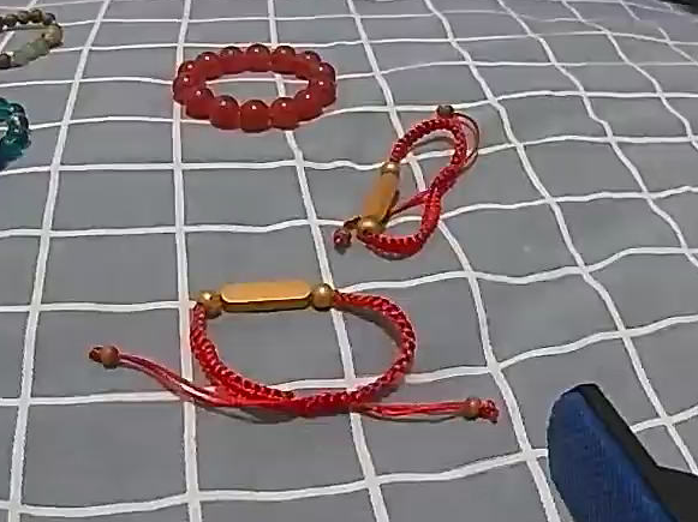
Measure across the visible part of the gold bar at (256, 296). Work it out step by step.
Physical size ~ 2.9 cm
Edges: (221, 299), (311, 293)
Apparent size = sqrt((311 - 221)**2 + (299 - 293)**2) = 90 px
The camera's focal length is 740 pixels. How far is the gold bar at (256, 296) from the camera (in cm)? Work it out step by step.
Depth = focal length * physical size / apparent size = 740 * 2.9 / 90 = 23.8 cm
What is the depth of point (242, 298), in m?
0.24
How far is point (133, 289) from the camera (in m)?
0.25
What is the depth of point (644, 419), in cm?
20.0
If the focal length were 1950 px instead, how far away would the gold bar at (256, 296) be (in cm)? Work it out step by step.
Depth = focal length * physical size / apparent size = 1950 * 2.9 / 90 = 62.8 cm
